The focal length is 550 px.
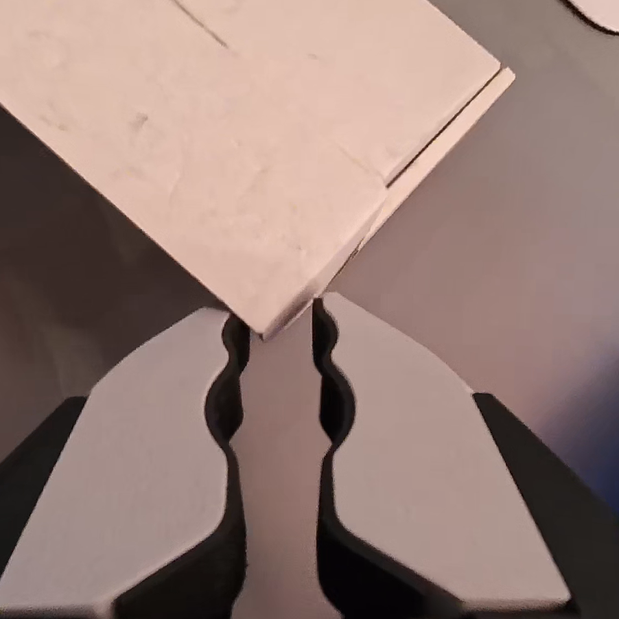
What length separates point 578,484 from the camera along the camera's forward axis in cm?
8.0

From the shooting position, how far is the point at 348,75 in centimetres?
15.1

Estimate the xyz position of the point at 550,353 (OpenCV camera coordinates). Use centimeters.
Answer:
(10.0, 1.9, 23.4)

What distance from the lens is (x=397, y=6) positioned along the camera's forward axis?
17.5 centimetres

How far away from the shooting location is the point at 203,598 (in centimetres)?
7.0

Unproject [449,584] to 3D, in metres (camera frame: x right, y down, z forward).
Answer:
(0.017, 0.033, 0.065)

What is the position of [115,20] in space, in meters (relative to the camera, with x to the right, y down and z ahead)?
(-0.046, -0.068, 0.133)

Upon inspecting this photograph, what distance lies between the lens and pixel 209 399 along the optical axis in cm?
9.4

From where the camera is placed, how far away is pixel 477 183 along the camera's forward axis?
25.7cm

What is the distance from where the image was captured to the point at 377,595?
0.223ft

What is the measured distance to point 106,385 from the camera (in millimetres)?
97

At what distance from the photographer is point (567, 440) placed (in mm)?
220
